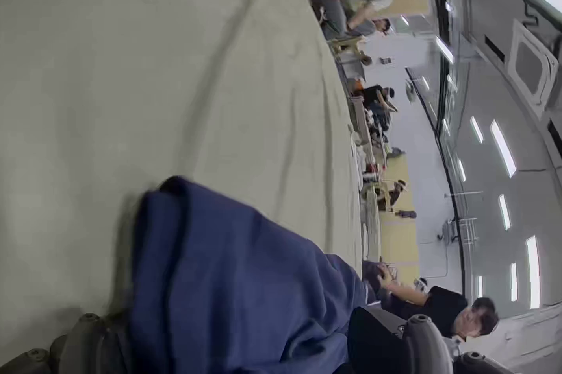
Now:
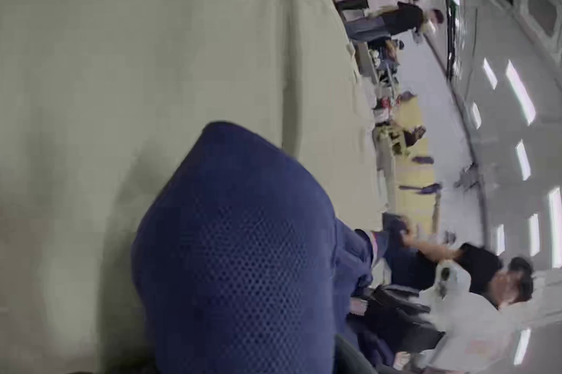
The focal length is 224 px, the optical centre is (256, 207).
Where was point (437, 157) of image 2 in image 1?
[420, 211]
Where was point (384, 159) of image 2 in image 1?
[368, 213]
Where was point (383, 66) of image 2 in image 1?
[375, 124]
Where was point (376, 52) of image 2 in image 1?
[370, 111]
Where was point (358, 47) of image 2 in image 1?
[354, 105]
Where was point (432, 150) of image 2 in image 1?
[416, 205]
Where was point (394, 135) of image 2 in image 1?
[380, 190]
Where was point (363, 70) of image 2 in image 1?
[357, 128]
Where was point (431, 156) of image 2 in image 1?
[414, 211]
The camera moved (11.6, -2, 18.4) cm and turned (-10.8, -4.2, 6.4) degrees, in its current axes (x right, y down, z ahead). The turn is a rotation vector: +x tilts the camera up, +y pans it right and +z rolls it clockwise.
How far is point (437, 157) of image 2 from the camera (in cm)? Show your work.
Match in image 1: (420, 211)
Lens distortion: too large to triangulate
Estimated depth ≈ 415.1 cm
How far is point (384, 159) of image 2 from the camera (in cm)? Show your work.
Match in image 1: (368, 213)
Lens distortion: too large to triangulate
Estimated depth ≈ 268.1 cm
